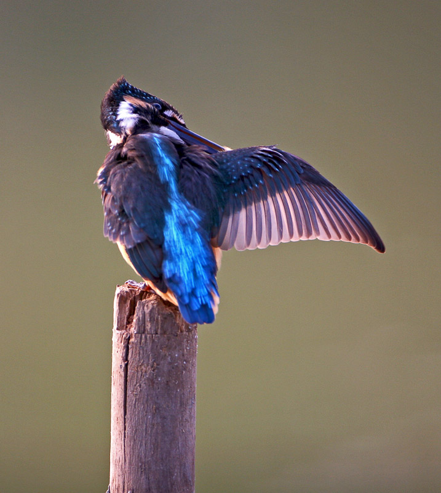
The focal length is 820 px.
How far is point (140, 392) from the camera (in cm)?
42.7
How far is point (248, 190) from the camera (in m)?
0.484
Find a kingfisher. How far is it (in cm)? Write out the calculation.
Location: (206, 200)
Opposite edges: (100, 171), (383, 249)
Size in pixels = √((383 - 100)² + (249 - 171)²) = 294 px
True size ≈ 17.0 cm
Distance = focal length · true size / size in pixels = 820 · 17.0 / 294 = 47.4 cm
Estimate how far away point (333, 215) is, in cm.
49.7
